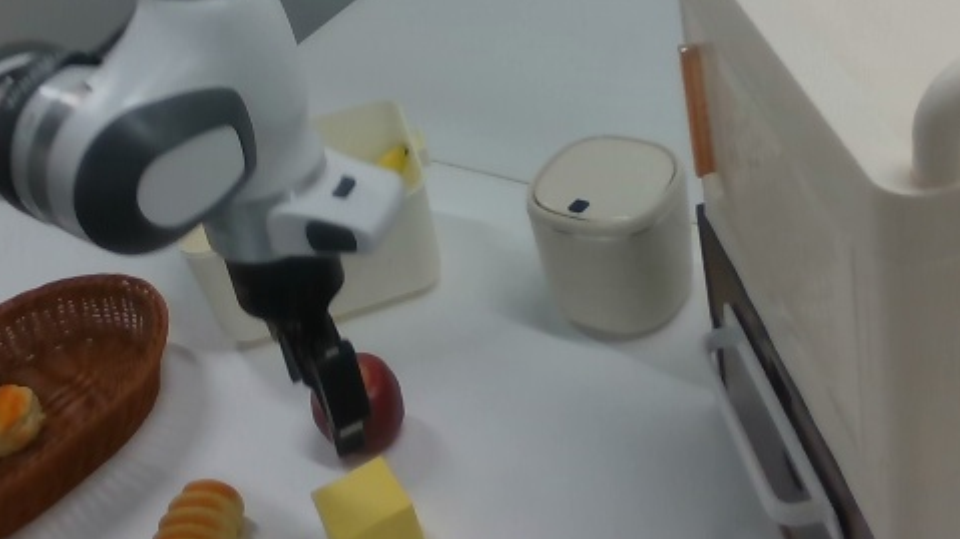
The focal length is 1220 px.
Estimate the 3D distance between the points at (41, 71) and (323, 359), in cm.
25.0
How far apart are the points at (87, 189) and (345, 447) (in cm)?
29.3
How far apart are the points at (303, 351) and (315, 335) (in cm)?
1.8
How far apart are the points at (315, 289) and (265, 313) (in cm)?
3.6
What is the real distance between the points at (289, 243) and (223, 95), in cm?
11.5
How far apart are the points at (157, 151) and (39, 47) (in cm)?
15.2
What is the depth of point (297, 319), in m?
0.792
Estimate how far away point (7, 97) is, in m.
0.692
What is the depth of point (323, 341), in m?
0.793
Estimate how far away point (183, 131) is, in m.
0.655
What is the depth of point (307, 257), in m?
0.775
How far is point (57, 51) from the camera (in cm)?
73.7
